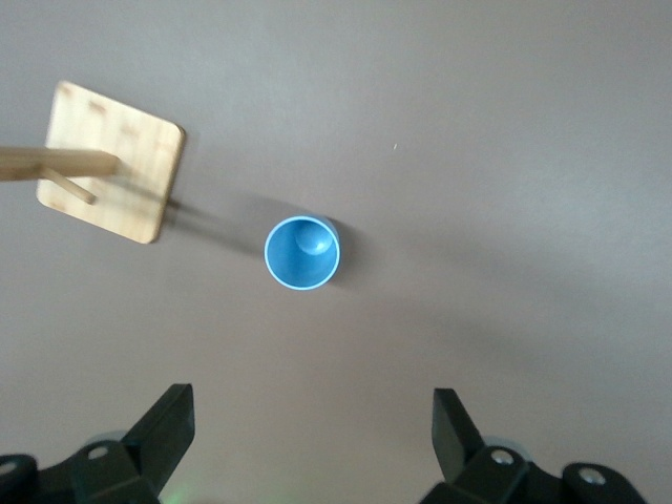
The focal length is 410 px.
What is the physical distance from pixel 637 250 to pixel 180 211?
0.587 metres

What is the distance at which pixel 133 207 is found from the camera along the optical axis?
1.706 feet

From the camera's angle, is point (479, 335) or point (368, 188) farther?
point (479, 335)

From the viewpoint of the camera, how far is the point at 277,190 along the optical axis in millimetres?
516

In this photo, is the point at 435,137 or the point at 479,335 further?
the point at 479,335

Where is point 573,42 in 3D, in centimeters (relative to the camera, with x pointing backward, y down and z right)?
(-45.9, -24.4, 26.7)

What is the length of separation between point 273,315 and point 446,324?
23.4 centimetres

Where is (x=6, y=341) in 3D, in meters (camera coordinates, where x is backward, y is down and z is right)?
(-0.586, 0.124, -0.483)

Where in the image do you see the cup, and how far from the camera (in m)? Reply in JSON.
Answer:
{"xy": [301, 252], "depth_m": 0.526}

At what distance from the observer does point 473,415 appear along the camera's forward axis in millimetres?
573

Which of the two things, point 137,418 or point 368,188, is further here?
point 137,418

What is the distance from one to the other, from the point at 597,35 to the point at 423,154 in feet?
0.759

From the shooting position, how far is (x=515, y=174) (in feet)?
1.627

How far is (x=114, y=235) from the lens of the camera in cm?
54.1

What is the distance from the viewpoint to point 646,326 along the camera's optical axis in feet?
1.743

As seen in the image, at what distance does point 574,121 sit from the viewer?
47.8cm

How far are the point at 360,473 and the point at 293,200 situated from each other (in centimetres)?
41.4

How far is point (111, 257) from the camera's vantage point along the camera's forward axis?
548 mm
